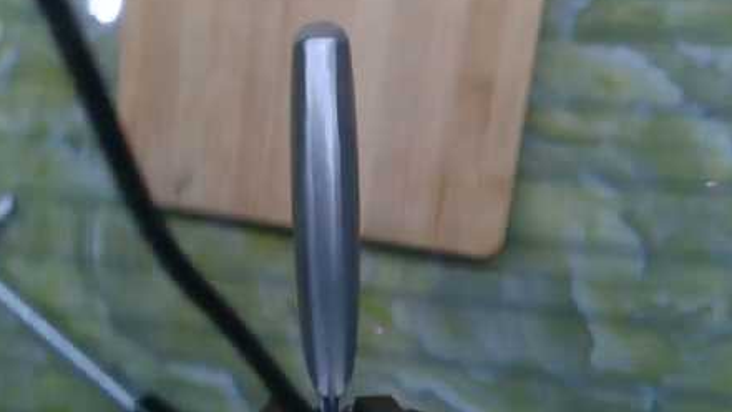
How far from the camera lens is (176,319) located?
0.48 m

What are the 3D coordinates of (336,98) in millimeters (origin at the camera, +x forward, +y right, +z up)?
(150, -6, 22)

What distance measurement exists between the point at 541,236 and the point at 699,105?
107 millimetres

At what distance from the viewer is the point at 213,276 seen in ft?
1.53

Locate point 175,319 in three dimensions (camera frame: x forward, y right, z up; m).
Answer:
(0.478, -0.122, -0.073)

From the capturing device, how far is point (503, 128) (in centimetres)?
40.5

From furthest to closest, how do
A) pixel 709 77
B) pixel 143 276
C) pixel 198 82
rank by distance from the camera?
pixel 143 276 → pixel 198 82 → pixel 709 77

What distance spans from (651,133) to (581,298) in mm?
98

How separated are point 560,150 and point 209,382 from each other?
261 mm

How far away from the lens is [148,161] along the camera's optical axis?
0.45 metres

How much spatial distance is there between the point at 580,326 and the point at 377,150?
153mm

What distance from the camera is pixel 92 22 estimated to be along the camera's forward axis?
0.45m

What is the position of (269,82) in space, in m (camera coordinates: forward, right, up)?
(0.422, -0.055, 0.070)

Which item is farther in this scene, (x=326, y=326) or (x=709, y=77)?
(x=709, y=77)

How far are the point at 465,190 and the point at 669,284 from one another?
0.406 ft

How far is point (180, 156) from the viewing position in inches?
17.39

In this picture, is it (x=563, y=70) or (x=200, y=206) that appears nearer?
(x=563, y=70)

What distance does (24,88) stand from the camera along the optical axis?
1.531 feet

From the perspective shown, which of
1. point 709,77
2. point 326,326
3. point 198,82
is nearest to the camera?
point 326,326

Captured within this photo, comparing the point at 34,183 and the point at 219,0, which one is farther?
the point at 34,183

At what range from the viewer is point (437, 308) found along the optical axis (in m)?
0.45

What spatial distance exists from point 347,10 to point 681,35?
17.5 centimetres

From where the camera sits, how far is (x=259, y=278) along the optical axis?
1.516 ft
